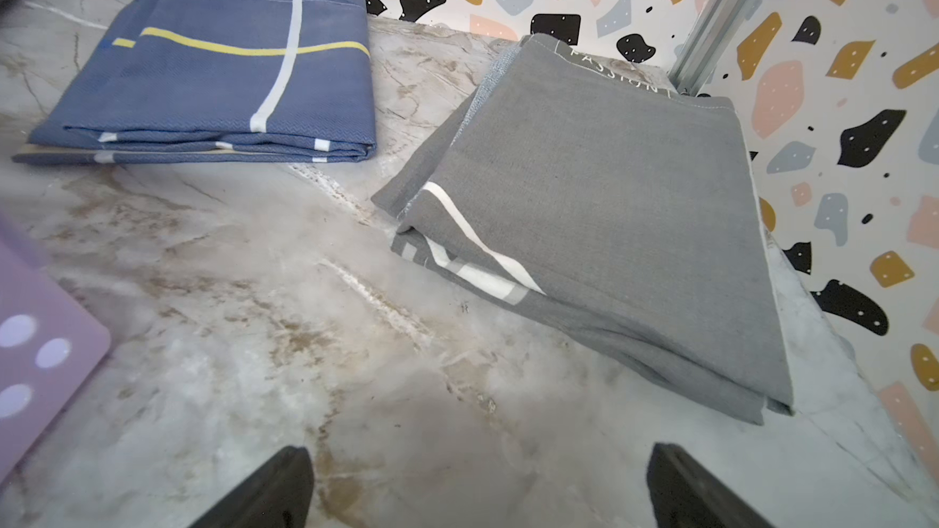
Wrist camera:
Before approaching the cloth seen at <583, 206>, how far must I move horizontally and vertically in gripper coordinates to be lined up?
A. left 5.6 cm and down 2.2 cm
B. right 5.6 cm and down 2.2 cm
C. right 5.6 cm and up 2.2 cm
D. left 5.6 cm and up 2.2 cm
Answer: C.
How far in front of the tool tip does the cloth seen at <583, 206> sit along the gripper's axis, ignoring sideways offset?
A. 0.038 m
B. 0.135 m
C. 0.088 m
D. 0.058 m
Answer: B.
